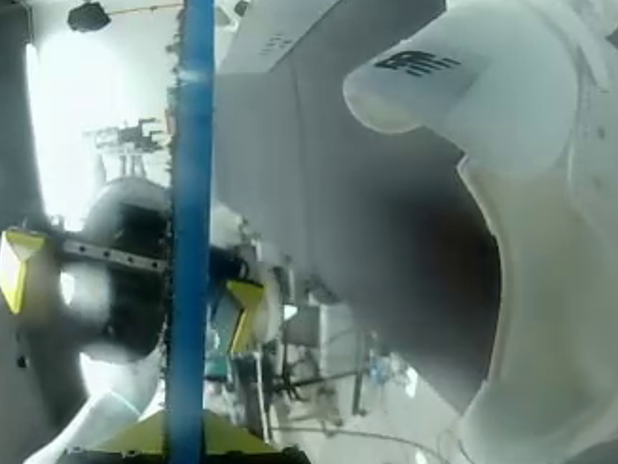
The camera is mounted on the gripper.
how far away is the spot at pixel (x=474, y=213) from the camera in this shot
Reply in plain English. -> Estimated at 0.29 meters.
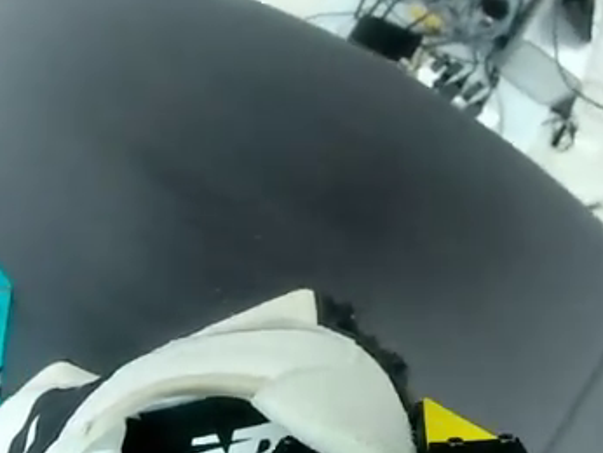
how far away is the spot at pixel (x=365, y=94) from the camera in this shot
Reply in plain English. -> Estimated at 0.33 meters.
